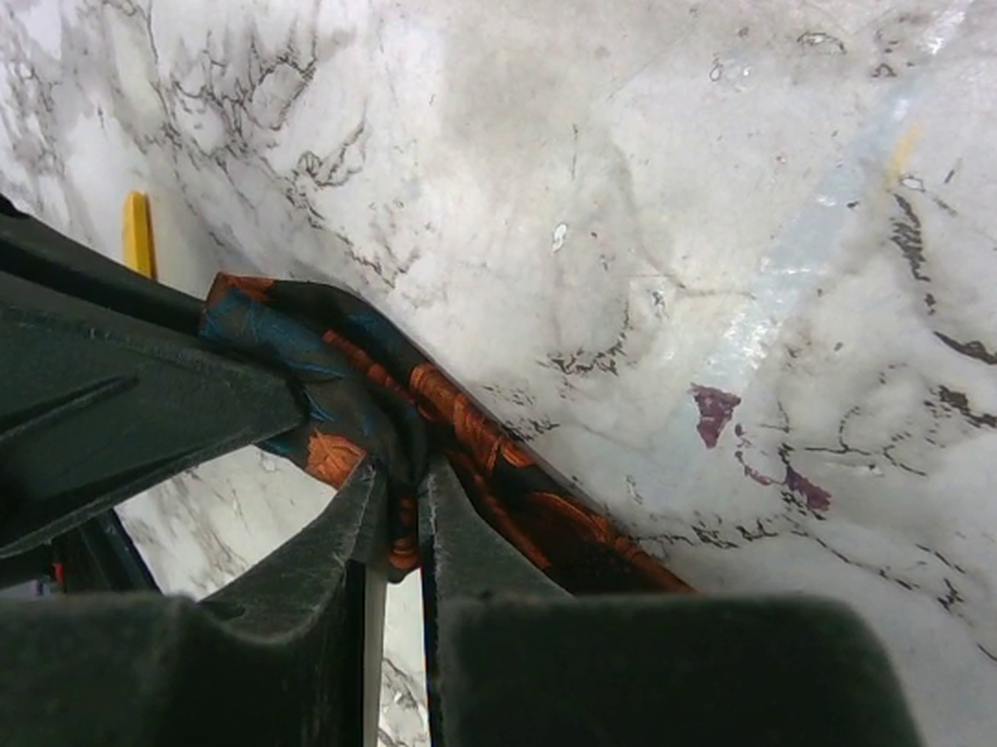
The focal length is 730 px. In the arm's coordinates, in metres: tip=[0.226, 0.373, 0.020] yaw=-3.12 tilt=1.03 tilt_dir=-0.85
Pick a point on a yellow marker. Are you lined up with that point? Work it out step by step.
Yellow marker: at (137, 224)
Spot straight below the gripper: (444, 464)
Offset right in the image ~ -0.146 m
Offset up in the image ~ 0.058 m
Image right, in the arm's axes = (cos(yaw), sin(yaw)) = (cos(-3.12), sin(-3.12)) = (-1.000, -0.022)
Image up, in the arm's axes = (-sin(yaw), cos(yaw)) = (0.022, -1.000)
Move = offset right * image right + offset up * image up = -0.146 * (-1.000, -0.022) + 0.058 * (0.022, -1.000) = (0.147, -0.055) m
New position = tip + move = (0.226, 0.373) + (0.147, -0.055) = (0.373, 0.318) m
Distance to move = sqrt(0.147**2 + (-0.055)**2) = 0.157 m
Lined up (within 0.02 m)? 0.157 >= 0.02, so no
